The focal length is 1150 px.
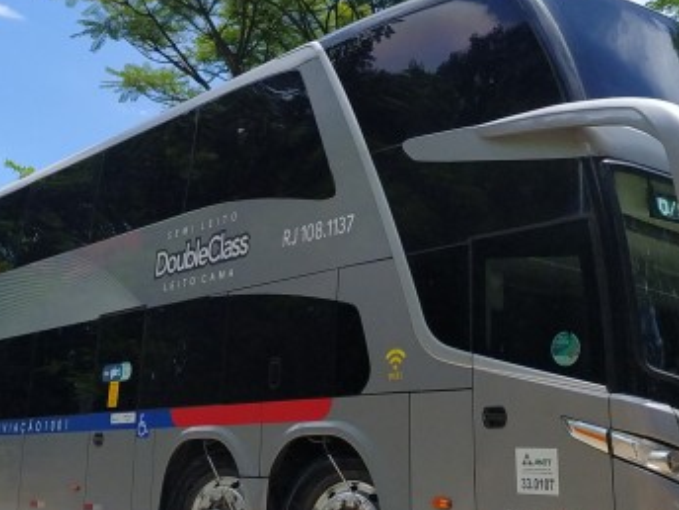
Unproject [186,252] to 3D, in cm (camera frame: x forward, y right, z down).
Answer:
(1037, -136, -3)

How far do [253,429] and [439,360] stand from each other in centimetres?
212

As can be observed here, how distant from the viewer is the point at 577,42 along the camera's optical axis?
289 inches

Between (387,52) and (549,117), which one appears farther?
(387,52)

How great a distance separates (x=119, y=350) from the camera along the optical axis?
435 inches

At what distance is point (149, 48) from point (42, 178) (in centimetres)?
1089

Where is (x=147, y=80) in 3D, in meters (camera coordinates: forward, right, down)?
(25.39, -4.18, -3.81)

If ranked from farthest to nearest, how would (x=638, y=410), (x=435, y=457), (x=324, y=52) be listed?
1. (x=324, y=52)
2. (x=435, y=457)
3. (x=638, y=410)

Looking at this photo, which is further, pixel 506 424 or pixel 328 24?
pixel 328 24

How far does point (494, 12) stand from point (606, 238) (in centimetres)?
201

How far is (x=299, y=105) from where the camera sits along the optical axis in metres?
9.40

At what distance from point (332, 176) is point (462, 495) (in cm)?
275

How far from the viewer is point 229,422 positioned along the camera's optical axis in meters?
9.34

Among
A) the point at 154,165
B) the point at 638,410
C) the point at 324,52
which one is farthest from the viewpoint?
the point at 154,165

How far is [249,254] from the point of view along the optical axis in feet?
31.3

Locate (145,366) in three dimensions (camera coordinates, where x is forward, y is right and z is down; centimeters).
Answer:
(1058, -176, 101)

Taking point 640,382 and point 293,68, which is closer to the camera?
point 640,382

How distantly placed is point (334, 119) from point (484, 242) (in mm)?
2034

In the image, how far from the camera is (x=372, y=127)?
8.52m

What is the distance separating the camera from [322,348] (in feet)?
28.1

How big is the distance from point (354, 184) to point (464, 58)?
1.28 meters

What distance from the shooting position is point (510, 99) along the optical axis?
24.5ft

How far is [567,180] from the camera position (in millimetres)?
6922
